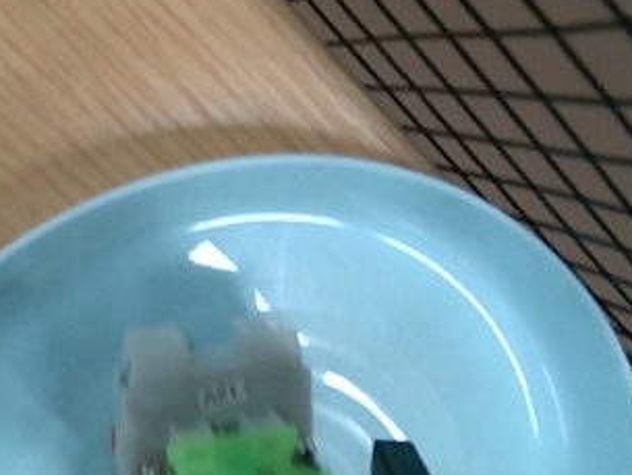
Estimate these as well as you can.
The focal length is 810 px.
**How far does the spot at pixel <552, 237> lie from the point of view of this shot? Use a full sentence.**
The spot at pixel <552, 237> lies at roughly 177 mm from the camera.

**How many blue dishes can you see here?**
There is one blue dish.

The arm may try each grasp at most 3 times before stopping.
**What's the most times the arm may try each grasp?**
It may try each grasp at most 3 times.

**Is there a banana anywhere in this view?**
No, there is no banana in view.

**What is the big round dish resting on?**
A wood-grain surface

